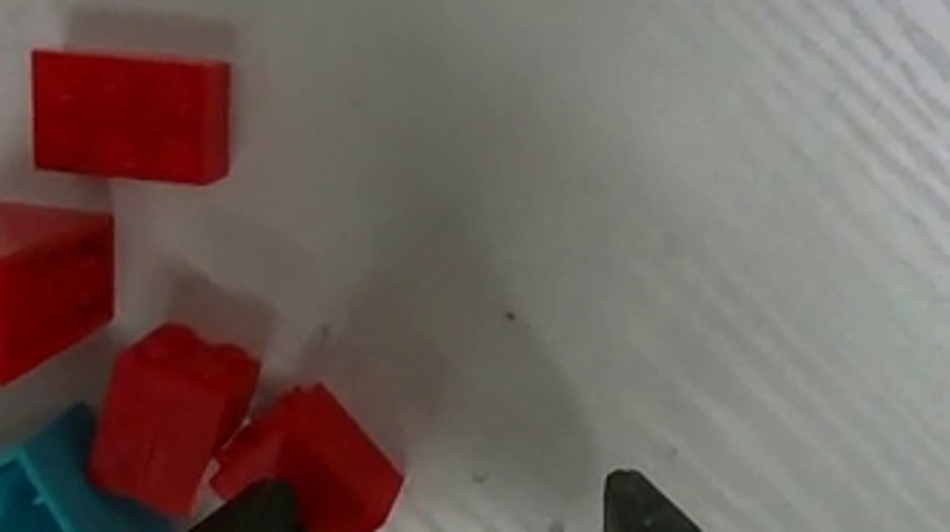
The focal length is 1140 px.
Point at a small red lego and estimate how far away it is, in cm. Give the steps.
Location: (113, 115)
Edge pixels: (35, 112), (226, 123)
Size in pixels = √((226 - 35)² + (123 - 112)²) = 191 px
Physical size ≈ 2.5 cm
Depth = focal length · physical size / size in pixels = 1140 · 2.5 / 191 = 14.9 cm
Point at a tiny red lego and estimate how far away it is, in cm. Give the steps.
Location: (181, 390)
Edge pixels: (136, 498), (200, 339)
Size in pixels = √((200 - 136)² + (498 - 339)²) = 171 px
Physical size ≈ 2.3 cm
Depth = focal length · physical size / size in pixels = 1140 · 2.3 / 171 = 15.3 cm
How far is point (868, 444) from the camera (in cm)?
15.7
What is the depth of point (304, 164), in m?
0.15
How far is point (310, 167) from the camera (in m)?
0.15
